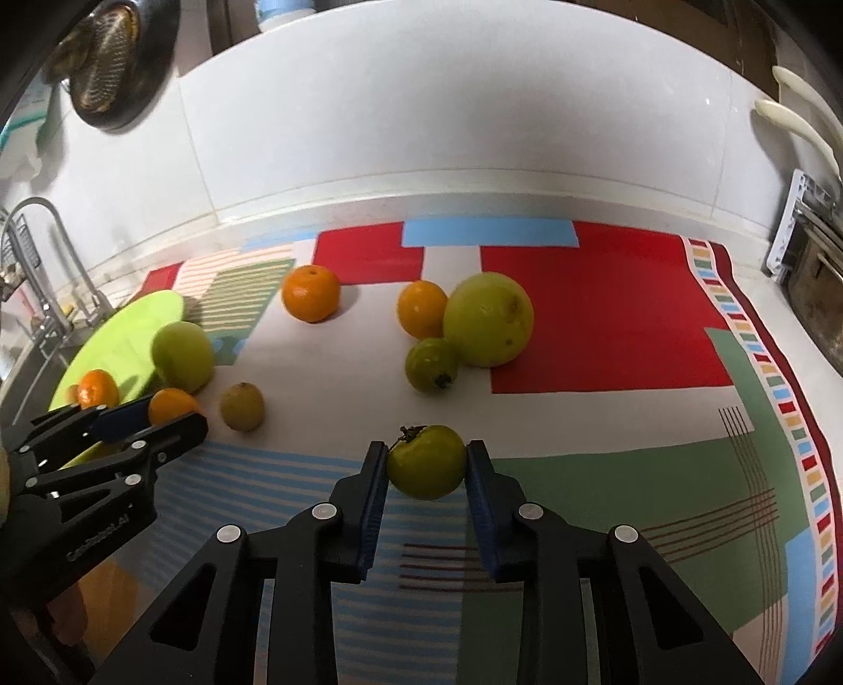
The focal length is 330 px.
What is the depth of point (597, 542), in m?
0.063
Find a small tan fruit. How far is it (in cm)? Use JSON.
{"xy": [241, 403], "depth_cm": 15.0}
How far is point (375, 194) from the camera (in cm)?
27.9
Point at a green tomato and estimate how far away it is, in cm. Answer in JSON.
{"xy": [431, 364], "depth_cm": 15.6}
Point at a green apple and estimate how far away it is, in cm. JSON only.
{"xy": [487, 322], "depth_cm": 15.0}
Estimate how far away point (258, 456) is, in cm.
14.9
